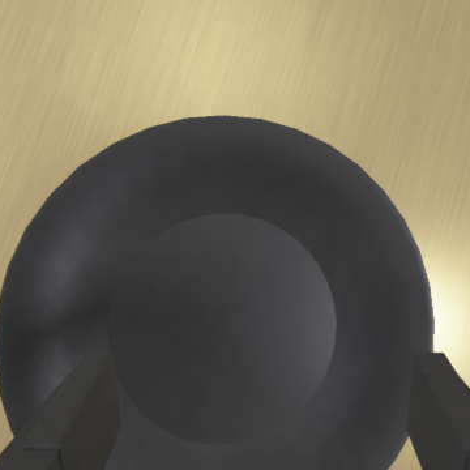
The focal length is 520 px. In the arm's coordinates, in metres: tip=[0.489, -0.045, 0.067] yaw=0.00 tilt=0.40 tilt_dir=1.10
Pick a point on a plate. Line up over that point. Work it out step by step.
Plate: pixel (223, 300)
Spot straight below the gripper: (219, 331)
Gap right in the image ≈ 0.001 m
Gap up in the image ≈ 0.012 m
Image right, in the arm's axes = (cos(yaw), sin(yaw)) = (cos(0.00), sin(0.00)) = (1.000, 0.000)
Image up, in the arm's axes = (-sin(yaw), cos(yaw)) = (0.000, 1.000)
Move = gap right · image right + gap up · image up = 0.001 · (1.000, 0.000) + 0.012 · (0.000, 1.000) = (0.001, 0.012) m
Target = tip + move = (0.489, -0.045) + (0.001, 0.012) = (0.490, -0.033) m
Length of the move = √(0.001² + 0.012²) = 0.012 m
Lined up before moving (within 0.02 m)? 0.012 < 0.02, so yes
